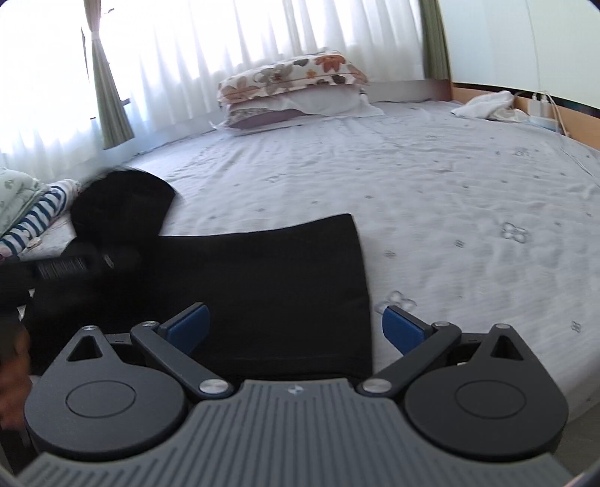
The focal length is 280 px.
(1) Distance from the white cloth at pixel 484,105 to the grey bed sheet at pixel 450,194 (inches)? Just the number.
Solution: 32.7
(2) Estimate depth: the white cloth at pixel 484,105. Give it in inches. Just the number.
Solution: 33.1
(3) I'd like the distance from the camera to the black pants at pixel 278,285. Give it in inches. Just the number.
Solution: 10.1
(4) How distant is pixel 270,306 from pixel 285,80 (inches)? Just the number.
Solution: 47.7
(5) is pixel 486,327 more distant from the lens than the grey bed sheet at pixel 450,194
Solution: No
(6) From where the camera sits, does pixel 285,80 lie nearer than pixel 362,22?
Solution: Yes
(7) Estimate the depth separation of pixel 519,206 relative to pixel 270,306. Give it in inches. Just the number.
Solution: 2.7
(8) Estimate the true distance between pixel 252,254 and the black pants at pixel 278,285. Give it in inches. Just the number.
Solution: 2.4
